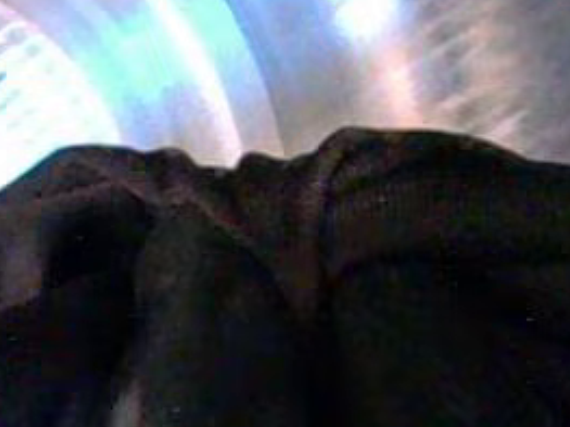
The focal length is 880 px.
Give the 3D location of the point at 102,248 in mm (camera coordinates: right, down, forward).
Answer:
(-19, 4, 92)

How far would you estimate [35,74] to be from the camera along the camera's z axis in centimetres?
46.0

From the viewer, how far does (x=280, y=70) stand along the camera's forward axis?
44.8cm

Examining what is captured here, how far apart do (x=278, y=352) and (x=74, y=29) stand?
0.421 m

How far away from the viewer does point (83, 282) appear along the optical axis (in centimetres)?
8.5

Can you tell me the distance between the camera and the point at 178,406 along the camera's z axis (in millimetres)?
62

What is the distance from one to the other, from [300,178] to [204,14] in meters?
0.381

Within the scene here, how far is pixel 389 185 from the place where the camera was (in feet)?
0.288

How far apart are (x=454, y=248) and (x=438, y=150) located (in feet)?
0.035

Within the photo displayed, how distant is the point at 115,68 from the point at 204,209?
39.5 cm

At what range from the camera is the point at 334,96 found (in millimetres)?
439

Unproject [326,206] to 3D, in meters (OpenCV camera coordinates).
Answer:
(0.004, -0.001, 0.087)

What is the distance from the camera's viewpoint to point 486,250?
8.7 cm

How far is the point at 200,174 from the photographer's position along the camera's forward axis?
9.4cm

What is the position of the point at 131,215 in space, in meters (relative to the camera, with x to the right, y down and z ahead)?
(-0.017, 0.000, 0.093)

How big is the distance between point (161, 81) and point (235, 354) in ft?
1.355

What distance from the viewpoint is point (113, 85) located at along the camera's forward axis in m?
0.469

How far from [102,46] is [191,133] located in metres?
0.066
